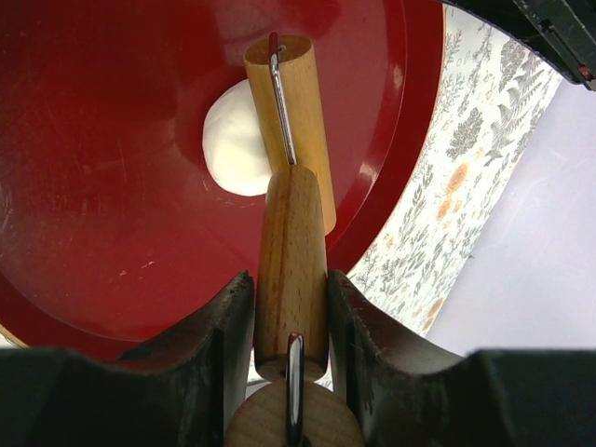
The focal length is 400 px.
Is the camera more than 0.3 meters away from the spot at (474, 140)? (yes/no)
Yes.

